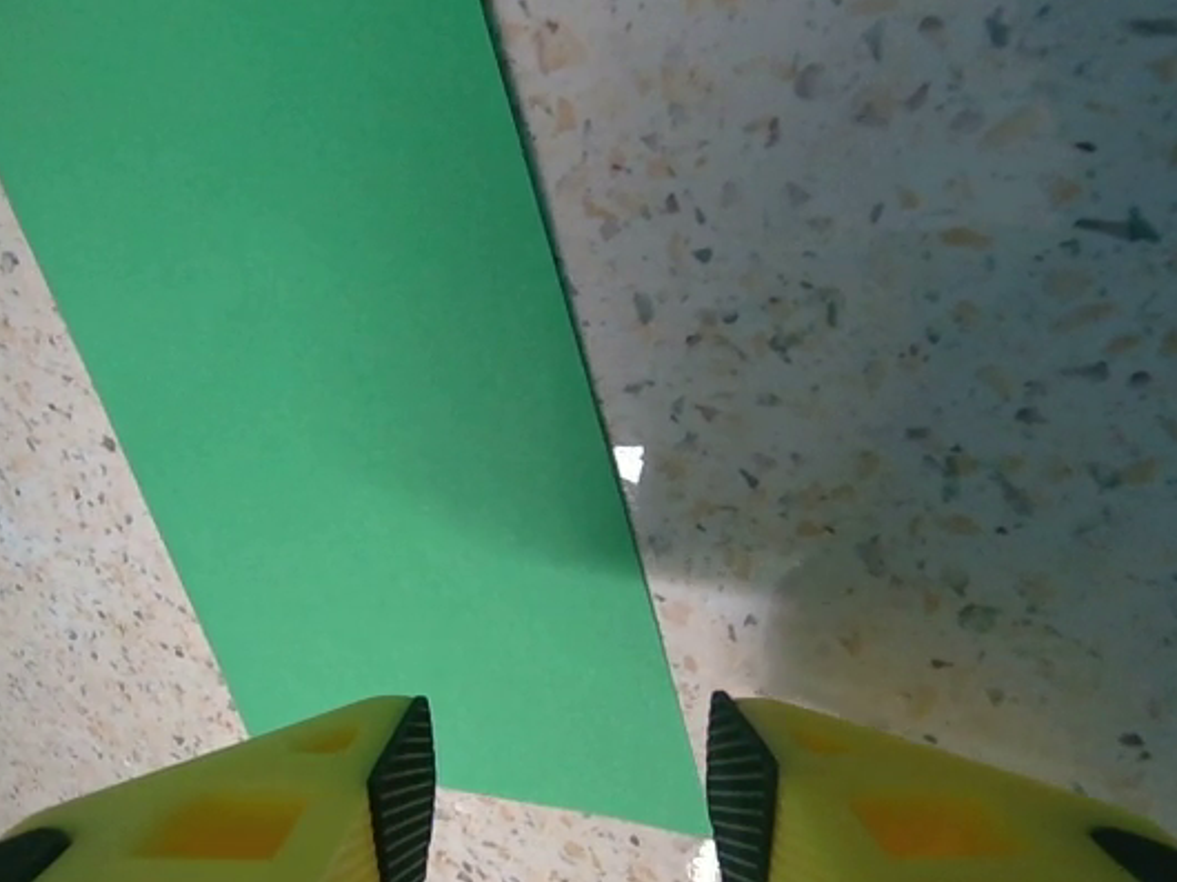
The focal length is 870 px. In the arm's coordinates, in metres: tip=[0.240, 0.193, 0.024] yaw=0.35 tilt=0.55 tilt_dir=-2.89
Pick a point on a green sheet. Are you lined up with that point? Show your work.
Green sheet: at (227, 78)
Spot straight below the gripper: (648, 643)
Offset right in the picture: about -0.060 m
Offset up in the picture: about 0.066 m
Picture right, in the arm's axes = (cos(yaw), sin(yaw)) = (cos(0.35), sin(0.35)) = (0.939, 0.343)
Picture up, in the arm's axes = (-sin(yaw), cos(yaw)) = (-0.343, 0.939)
Move = offset right * picture right + offset up * picture up = -0.060 * (0.939, 0.343) + 0.066 * (-0.343, 0.939) = (-0.079, 0.041) m
Target = tip + move = (0.240, 0.193) + (-0.079, 0.041) = (0.161, 0.234) m
Distance to move = sqrt((-0.079)^2 + 0.041^2) = 0.089 m
Lined up (within 0.02 m)? 0.089 >= 0.02, so no
